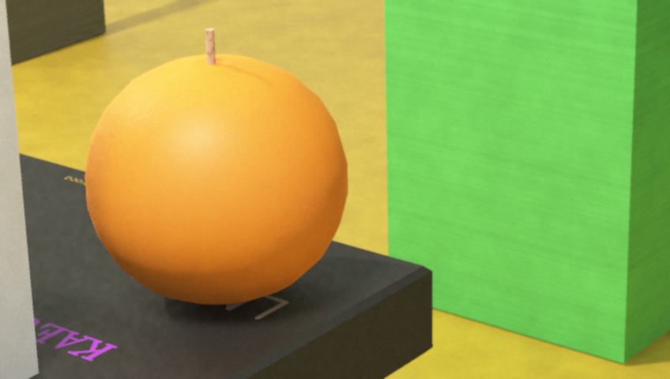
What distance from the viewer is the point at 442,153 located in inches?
84.32

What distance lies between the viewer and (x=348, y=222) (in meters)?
2.485

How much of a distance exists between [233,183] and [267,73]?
0.040 metres

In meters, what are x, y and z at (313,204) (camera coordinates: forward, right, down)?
(0.529, -0.006, 0.004)

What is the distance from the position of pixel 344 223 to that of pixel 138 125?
195.8cm

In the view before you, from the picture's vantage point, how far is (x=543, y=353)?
2.111 m

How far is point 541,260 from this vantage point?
210.1cm

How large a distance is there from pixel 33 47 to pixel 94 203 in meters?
2.703

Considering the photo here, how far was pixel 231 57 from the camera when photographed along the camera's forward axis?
549mm

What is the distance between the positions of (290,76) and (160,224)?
2.39 inches

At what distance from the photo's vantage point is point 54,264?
586 mm

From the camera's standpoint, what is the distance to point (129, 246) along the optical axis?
530mm

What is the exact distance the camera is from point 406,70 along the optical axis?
2138 mm

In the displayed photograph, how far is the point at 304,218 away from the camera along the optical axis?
0.527 m

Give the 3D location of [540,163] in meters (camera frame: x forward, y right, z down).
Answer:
(2.062, 0.225, -0.028)

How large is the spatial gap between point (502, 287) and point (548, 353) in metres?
0.095

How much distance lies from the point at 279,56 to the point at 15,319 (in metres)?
2.686

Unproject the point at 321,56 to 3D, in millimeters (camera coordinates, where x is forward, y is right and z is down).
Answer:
(3173, -22, -224)
